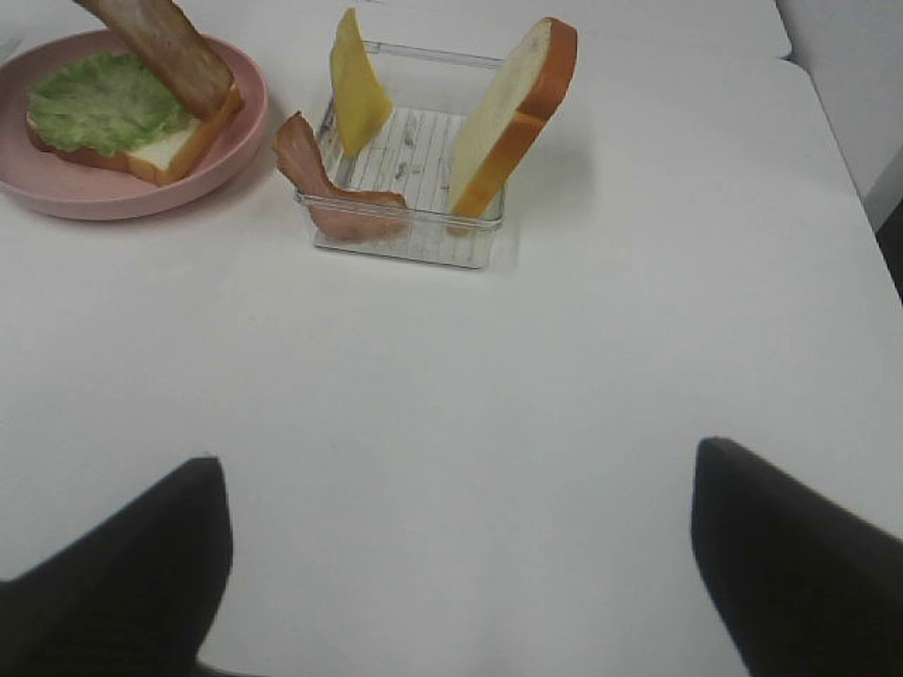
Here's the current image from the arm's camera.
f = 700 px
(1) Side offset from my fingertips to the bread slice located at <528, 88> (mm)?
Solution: Right 52 mm
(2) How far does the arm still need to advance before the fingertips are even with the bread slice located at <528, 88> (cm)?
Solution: Approximately 33.5 cm
